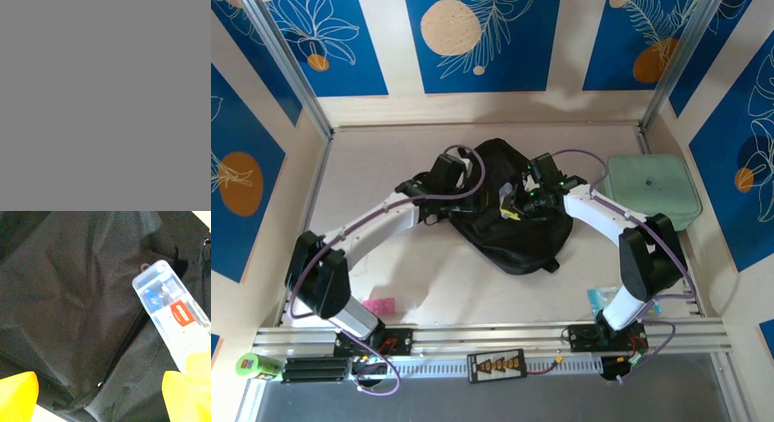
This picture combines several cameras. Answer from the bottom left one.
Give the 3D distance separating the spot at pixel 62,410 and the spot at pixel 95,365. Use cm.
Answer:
5.2 cm
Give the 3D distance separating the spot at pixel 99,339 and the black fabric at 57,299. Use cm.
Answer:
6.0 cm
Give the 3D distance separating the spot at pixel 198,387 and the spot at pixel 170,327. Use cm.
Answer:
9.3 cm
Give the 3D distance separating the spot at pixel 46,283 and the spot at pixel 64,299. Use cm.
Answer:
2.3 cm
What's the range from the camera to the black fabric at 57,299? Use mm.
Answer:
162 mm
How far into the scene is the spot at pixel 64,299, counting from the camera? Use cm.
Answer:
16.5 cm
